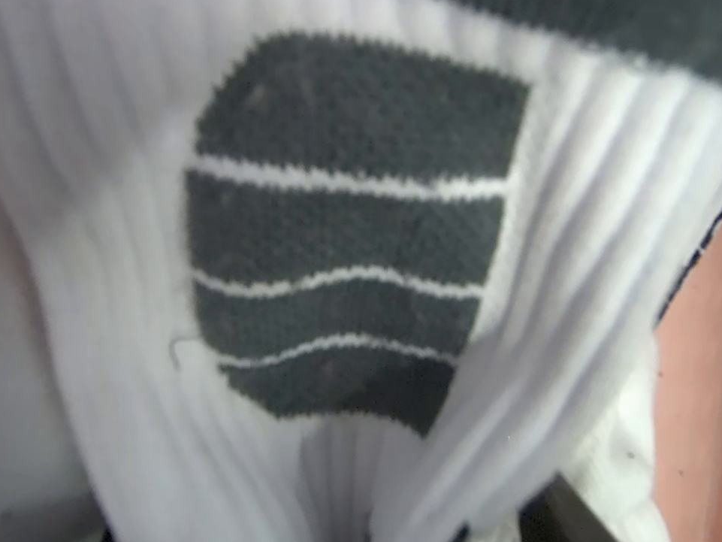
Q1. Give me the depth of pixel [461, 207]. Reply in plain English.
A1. 63 mm, roughly.

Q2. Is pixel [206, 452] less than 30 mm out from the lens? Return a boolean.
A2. false

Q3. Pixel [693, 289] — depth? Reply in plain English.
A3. It's about 154 mm away.

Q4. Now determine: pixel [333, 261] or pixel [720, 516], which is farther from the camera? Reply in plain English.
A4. My answer is pixel [720, 516].

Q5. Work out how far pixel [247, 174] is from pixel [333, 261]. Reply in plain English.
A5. Looks like 15 mm.

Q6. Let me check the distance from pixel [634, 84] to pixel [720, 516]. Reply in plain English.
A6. ~162 mm

